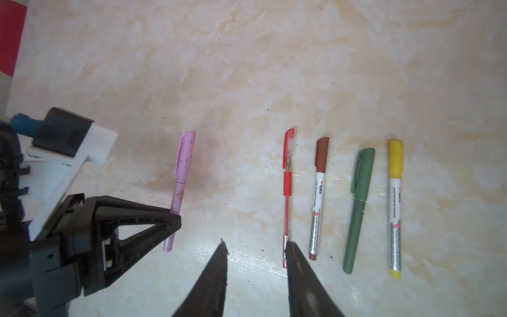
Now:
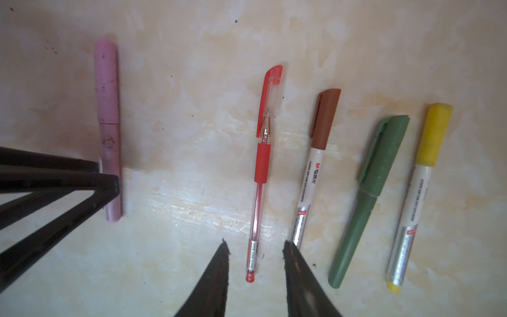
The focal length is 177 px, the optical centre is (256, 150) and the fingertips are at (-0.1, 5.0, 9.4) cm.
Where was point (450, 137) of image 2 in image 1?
[412, 159]
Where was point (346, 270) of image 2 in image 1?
[354, 258]
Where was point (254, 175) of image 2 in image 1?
[283, 192]
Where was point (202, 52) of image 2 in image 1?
[251, 126]
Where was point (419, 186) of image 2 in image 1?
[393, 192]
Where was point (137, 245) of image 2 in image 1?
[213, 242]
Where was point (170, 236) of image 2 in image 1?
[233, 235]
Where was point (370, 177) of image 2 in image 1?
[358, 188]
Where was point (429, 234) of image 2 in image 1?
[417, 231]
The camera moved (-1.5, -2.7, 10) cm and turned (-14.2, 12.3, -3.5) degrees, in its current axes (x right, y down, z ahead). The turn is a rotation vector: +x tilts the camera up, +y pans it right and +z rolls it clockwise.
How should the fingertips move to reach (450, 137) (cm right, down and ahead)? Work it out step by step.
Same point in image 1: (412, 159)
Lens distortion: small
Without the rotation = (412, 159) rotated by (14.2, -12.3, 3.5) degrees = (356, 124)
Shift in x = 356 − 450 = -94 px
Pixels from centre = 356 − 256 = 100 px
Depth = (focal length × move right − pixels from centre × move ahead) / shift = (177 × (-1.5) − 100 × 10) / (-94) = (-265.5 − 1000) / (-94) = -1265.5 / (-94) = 13.5 cm
Right of the camera = (x − centre x) × depth / focal length = (450 − 256) × 13.5 / 177 = 14.8 cm
Down from the camera = (y − centre y) × depth / focal length = (137 − 150) × 13.5 / 177 = -1.0 cm
From the fingertips = (right, down, depth) − fingertips = (14.8, -1.0, 13.5) − (-0.1, 5.0, 9.4) = (14.9, -6.0, 4.1) cm
Would the fingertips close on that exact spot? no
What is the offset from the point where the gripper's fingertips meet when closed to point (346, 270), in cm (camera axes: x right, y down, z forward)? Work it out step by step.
Same point in image 1: (354, 258)
Lens distortion: small
Without the rotation = (354, 258) rotated by (14.2, -12.3, 3.5) degrees = (297, 202)
Shift in y = 202 − 270 = -68 px
Pixels from centre = 202 − 150 = 52 px
Depth = (focal length × move down − pixels from centre × move ahead) / shift = (177 × (-2.7) − 52 × 10) / (-68) = (-477.9 − 520) / (-68) = -997.9 / (-68) = 14.7 cm
Right of the camera ≈ 7.5 cm
Down from the camera ≈ 9.3 cm
From the fingertips = (right, down, depth) − fingertips = (7.5, 9.3, 14.7) − (-0.1, 5.0, 9.4) = (7.6, 4.3, 5.3) cm
Would the fingertips close on that exact spot? no
